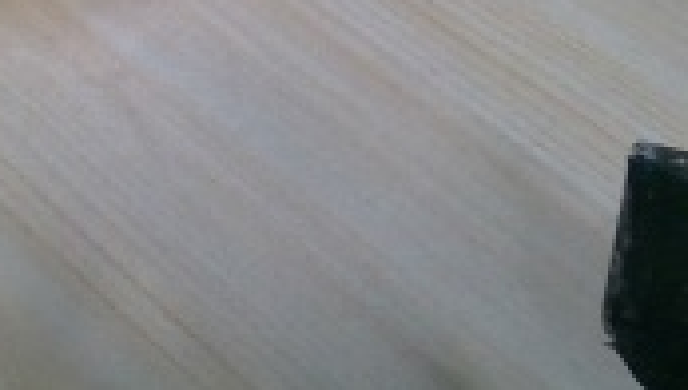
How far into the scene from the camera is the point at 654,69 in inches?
6.24

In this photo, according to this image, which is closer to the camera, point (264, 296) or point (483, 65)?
point (264, 296)

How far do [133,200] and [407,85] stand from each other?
0.050m

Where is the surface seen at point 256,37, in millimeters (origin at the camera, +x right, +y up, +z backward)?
(-15, 27, -149)

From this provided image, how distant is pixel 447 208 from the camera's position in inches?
5.58

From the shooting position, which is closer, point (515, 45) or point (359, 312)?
point (359, 312)

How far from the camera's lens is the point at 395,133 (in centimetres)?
14.6

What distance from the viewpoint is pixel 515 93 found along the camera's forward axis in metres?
0.152

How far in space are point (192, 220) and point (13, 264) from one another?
0.028 meters

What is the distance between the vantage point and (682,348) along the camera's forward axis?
91 millimetres

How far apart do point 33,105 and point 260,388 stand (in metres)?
0.059

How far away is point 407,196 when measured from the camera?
142mm

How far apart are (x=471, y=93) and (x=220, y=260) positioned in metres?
0.052

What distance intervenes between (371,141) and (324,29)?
2.3 centimetres

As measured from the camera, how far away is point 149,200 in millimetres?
134

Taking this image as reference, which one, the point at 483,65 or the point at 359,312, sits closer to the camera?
the point at 359,312

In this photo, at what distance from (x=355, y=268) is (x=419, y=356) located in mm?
16

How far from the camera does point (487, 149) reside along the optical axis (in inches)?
5.78

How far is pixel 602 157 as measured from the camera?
150 millimetres

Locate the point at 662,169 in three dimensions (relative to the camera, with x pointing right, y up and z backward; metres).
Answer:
(0.031, 0.003, -0.091)

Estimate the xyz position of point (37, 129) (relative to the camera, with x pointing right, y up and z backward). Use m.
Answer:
(-0.050, 0.011, -0.136)
